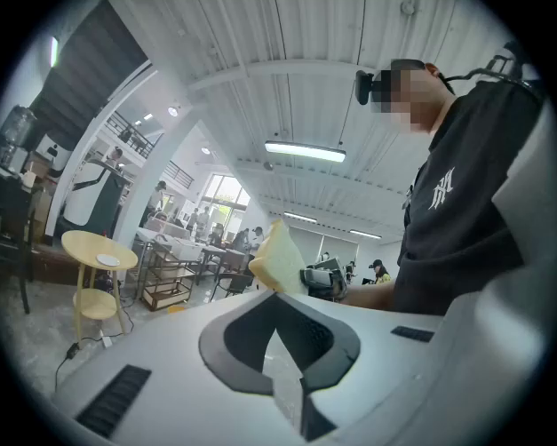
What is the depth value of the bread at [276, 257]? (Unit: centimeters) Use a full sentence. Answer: The bread at [276, 257] sits 18.3 centimeters from the camera.
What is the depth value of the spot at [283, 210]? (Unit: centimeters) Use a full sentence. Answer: The spot at [283, 210] sits 423.9 centimeters from the camera.
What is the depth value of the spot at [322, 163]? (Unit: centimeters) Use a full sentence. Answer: The spot at [322, 163] sits 219.0 centimeters from the camera.
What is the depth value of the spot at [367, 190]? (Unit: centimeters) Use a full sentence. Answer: The spot at [367, 190] sits 223.6 centimeters from the camera.
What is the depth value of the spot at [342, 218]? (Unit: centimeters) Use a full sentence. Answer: The spot at [342, 218] sits 384.3 centimeters from the camera.
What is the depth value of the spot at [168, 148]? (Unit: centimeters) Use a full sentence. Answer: The spot at [168, 148] sits 124.0 centimeters from the camera.
